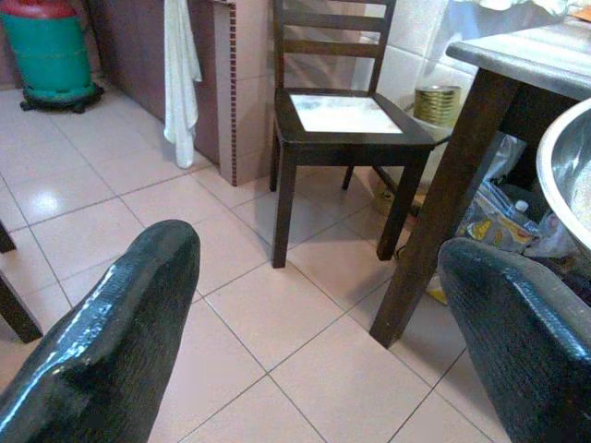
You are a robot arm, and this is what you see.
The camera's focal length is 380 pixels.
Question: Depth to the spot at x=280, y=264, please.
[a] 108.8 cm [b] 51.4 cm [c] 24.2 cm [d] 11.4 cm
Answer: [a] 108.8 cm

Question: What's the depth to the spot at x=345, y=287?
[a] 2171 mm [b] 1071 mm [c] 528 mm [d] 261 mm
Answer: [b] 1071 mm

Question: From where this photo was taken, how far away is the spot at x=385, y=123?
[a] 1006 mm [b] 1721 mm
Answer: [a] 1006 mm

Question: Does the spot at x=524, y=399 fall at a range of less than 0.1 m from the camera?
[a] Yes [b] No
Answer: [a] Yes

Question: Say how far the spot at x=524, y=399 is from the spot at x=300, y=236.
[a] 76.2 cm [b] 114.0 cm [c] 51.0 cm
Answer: [b] 114.0 cm

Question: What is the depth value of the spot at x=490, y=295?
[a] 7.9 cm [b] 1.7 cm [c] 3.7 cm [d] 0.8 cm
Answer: [a] 7.9 cm

